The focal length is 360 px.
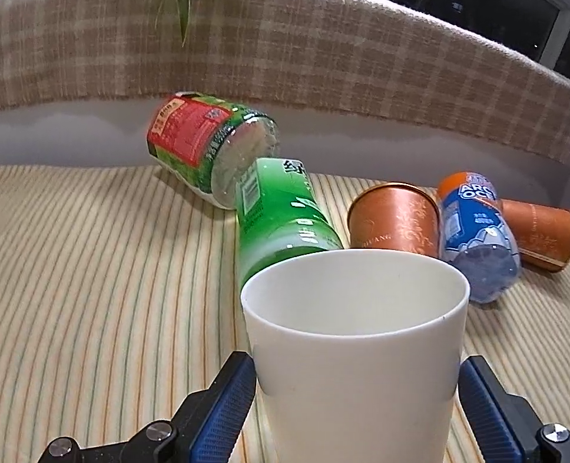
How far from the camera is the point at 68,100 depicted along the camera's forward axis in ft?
1.06

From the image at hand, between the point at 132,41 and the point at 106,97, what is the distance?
6.5 centimetres

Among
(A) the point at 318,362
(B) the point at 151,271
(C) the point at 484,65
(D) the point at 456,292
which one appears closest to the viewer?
(A) the point at 318,362

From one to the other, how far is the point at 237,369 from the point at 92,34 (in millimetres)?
349

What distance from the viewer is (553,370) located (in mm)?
209

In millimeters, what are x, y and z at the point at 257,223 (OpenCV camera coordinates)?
(-16, -5, 210)

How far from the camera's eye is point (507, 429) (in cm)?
6.5

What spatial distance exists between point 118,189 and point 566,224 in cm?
42.7

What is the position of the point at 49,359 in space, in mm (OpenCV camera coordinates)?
(-143, 68, 171)

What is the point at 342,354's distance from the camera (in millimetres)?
85

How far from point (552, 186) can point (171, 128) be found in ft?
1.89

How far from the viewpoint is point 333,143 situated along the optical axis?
0.41 metres

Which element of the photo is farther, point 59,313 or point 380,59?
point 380,59

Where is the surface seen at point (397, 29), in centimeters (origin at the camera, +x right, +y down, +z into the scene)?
(10.6, -21.3, 32.2)

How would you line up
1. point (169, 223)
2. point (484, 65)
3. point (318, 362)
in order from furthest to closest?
1. point (484, 65)
2. point (169, 223)
3. point (318, 362)

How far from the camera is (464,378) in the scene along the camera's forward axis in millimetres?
96

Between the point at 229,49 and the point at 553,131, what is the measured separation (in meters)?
0.45

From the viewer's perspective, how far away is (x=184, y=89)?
342mm

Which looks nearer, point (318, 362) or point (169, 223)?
point (318, 362)

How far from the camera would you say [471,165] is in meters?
0.45

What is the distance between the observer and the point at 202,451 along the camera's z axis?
7.2 cm

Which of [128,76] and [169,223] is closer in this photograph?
[169,223]

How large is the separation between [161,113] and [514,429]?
1.035ft
